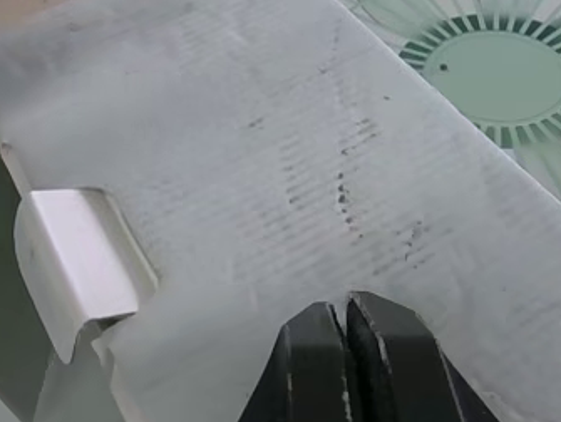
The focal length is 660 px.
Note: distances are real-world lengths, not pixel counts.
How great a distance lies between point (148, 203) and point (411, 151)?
5.0 centimetres

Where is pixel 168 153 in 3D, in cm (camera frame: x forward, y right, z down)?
(13.1, -2.2, -1.1)

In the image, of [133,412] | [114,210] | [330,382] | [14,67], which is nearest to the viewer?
[330,382]

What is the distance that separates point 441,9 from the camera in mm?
154

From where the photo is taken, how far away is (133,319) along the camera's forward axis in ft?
0.35

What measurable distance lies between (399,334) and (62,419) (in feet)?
0.44

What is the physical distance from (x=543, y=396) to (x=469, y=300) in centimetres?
1.9

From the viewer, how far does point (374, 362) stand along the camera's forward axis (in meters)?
0.08

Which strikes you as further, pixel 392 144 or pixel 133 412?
pixel 392 144

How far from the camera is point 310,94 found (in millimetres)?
139

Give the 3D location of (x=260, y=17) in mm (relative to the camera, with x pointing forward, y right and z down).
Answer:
(157, -5, -44)

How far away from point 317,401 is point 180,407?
0.03 metres

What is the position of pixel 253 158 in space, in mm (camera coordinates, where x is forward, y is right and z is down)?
(128, -5, -10)

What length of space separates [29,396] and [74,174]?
0.268ft

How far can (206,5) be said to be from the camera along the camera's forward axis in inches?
6.37

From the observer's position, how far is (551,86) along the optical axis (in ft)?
0.44

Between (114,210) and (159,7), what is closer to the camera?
(114,210)

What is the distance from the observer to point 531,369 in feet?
0.31

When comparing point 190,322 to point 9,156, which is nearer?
point 190,322

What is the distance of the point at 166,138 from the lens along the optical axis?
0.13 metres

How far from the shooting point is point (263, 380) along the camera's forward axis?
3.22 inches

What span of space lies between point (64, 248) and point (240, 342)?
0.116 ft

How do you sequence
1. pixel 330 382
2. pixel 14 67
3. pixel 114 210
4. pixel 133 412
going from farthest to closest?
1. pixel 14 67
2. pixel 114 210
3. pixel 133 412
4. pixel 330 382
